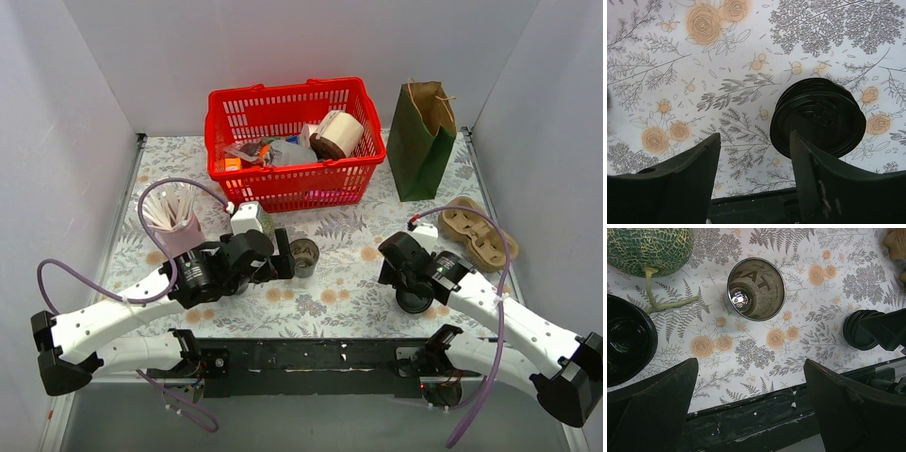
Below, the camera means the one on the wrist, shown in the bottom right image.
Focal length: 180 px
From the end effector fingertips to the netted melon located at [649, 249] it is 7 in.
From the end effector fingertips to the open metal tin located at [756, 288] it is 9 in.
